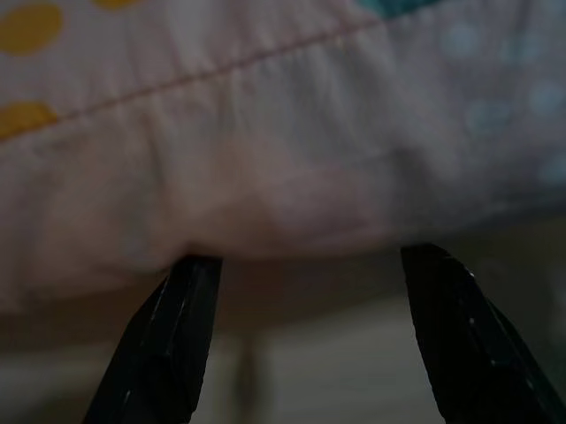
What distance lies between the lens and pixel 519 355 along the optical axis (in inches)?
2.55

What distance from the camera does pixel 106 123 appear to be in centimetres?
7.8

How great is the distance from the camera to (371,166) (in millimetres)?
72

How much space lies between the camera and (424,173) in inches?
2.84

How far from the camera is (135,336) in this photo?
7.0cm

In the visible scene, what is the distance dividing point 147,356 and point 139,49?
2.51 inches

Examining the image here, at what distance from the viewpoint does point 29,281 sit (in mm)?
91

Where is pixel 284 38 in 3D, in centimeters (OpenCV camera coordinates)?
(0.0, -3.6, 7.4)

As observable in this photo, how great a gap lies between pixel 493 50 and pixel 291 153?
0.142 feet

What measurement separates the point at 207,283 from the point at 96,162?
37mm

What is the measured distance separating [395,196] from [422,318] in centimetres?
3.1

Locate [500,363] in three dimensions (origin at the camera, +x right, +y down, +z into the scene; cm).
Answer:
(3.8, 2.7, 6.4)

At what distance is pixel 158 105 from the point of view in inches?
3.01

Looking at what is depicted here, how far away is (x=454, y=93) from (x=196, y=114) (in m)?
0.052

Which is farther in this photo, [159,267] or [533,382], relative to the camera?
[159,267]

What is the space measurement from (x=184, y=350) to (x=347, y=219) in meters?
0.044

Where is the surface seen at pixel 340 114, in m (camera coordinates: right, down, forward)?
(0.011, -0.020, 0.072)

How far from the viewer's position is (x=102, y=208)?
8.2 centimetres

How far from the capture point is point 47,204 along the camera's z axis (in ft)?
0.268
